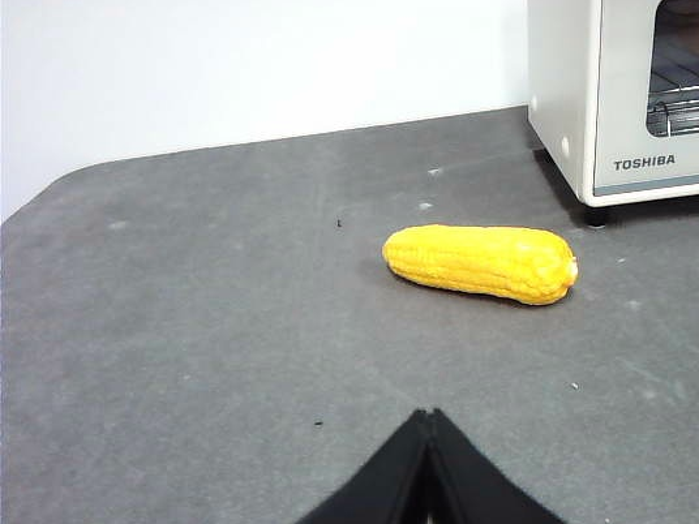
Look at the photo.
Q1. The yellow-orange ridged elongated vegetable width? No need to be exact. Reply in plain English.
A1. Around 44 millimetres across.

Q2. Report the depth value at the yellow-orange ridged elongated vegetable. No need to be exact. Reply in plain English.
A2. Approximately 366 millimetres.

